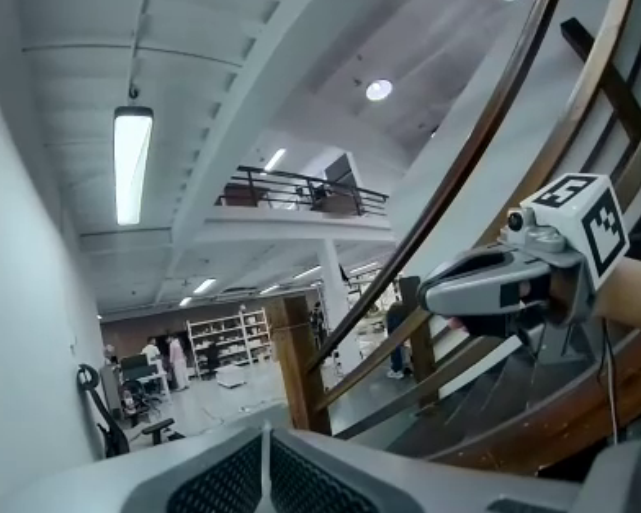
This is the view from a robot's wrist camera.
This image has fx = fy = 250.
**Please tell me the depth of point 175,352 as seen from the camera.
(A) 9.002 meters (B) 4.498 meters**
(B) 4.498 meters

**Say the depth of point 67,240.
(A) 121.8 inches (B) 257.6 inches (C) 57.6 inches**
(C) 57.6 inches

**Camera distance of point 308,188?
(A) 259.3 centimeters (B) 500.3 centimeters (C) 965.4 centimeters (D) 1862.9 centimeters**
(B) 500.3 centimeters

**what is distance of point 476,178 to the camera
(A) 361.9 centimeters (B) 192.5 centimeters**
(B) 192.5 centimeters

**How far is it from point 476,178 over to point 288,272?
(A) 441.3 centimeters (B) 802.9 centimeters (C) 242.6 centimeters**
(A) 441.3 centimeters

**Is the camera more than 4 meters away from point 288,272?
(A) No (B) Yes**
(B) Yes

